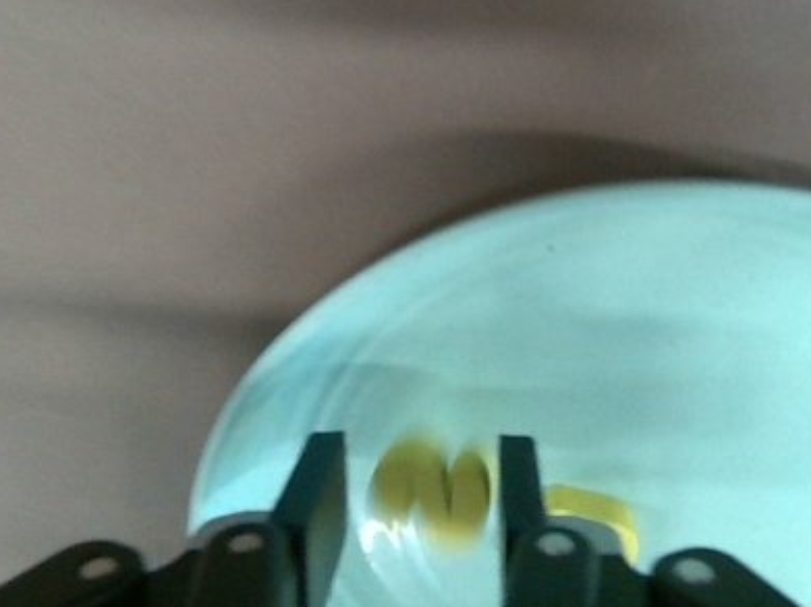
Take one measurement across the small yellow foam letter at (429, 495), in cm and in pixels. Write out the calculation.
Real size ≈ 1.9 cm
Endpoints: (420, 533), (441, 451)
Apparent size = sqrt((441 - 420)^2 + (533 - 451)^2) = 85 px
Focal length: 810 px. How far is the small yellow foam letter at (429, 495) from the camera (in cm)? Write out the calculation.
Distance = focal length * real size / apparent size = 810 * 1.9 / 85 = 18.1 cm
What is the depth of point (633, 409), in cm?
17.4
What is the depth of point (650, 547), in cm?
19.1
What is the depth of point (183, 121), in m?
0.155
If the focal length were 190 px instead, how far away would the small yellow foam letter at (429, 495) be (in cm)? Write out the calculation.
Distance = focal length * real size / apparent size = 190 * 1.9 / 85 = 4.2 cm
